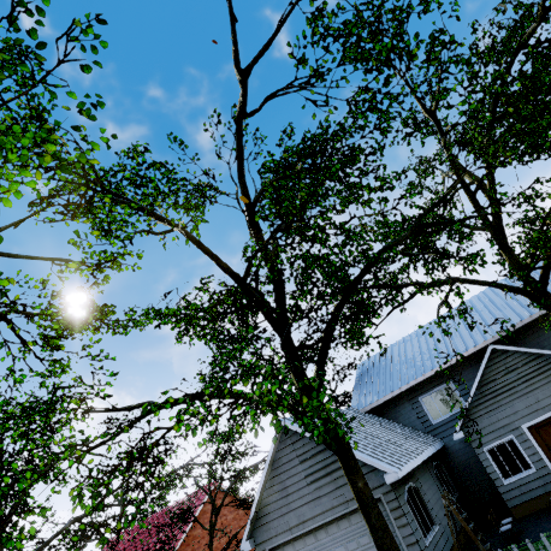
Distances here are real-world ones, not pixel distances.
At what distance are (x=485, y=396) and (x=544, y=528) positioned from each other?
4777mm

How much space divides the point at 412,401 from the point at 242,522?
606 inches

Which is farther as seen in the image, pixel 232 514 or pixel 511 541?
pixel 232 514

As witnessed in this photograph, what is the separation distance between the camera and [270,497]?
51.9ft

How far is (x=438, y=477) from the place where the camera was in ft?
59.2

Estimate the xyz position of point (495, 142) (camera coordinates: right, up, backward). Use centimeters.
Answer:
(580, 352, -955)

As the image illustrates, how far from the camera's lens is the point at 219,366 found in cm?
1506

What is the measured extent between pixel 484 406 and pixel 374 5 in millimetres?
15981

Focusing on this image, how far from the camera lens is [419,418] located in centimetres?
2078

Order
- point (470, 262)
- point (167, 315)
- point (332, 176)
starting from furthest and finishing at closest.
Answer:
point (167, 315)
point (470, 262)
point (332, 176)

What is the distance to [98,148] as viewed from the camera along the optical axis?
4888 millimetres

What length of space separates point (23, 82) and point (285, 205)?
588 centimetres

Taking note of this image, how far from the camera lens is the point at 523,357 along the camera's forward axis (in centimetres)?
1623

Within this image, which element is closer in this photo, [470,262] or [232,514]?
[470,262]

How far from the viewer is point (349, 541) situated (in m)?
14.0

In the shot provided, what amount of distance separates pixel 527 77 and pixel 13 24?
10404mm

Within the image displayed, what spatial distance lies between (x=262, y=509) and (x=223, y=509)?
527 inches

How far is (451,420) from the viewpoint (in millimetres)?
19905

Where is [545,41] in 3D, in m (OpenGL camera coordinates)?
(7.94, 6.88, -10.29)

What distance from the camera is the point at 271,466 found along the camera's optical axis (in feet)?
52.6

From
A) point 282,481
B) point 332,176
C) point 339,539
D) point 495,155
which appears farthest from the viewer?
point 282,481

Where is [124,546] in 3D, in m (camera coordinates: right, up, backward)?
(-9.89, -17.81, -28.00)
